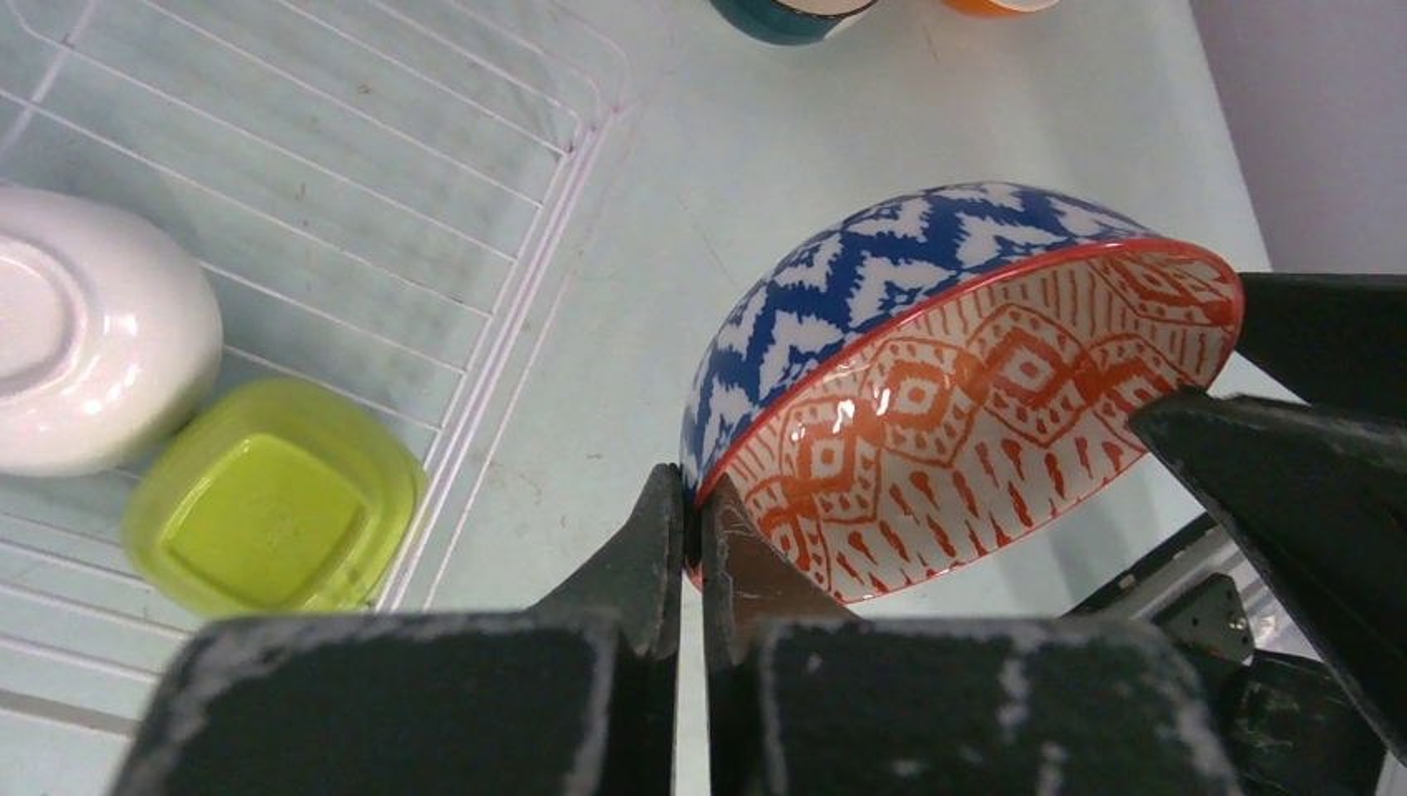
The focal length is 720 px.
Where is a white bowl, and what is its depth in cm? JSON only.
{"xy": [92, 357], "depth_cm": 24.3}
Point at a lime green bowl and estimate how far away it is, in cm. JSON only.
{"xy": [274, 514], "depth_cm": 26.4}
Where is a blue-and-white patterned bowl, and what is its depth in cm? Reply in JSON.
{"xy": [929, 382], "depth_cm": 18.5}
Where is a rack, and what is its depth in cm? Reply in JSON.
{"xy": [382, 150], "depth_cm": 34.4}
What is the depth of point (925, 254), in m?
0.108
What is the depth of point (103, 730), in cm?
30.5
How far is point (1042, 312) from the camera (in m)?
0.165
